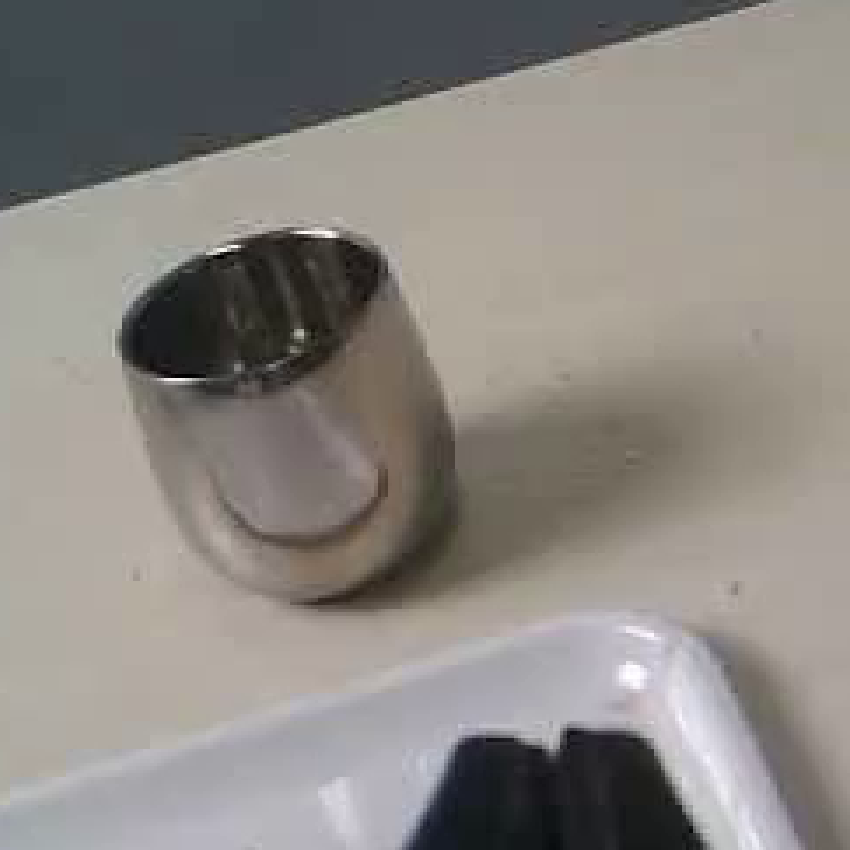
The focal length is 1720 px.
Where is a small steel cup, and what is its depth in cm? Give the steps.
Pixel: (341, 484)
Opposite edges: (234, 241), (350, 589)
Apparent size = sqrt((350 - 234)^2 + (589 - 241)^2) = 367 px
Physical size: about 9.2 cm
Distance from the camera = focal length * physical size / apparent size = 1720 * 9.2 / 367 = 43.1 cm
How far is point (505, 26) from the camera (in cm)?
81.8
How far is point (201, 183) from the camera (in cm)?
64.2
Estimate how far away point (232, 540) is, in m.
0.41
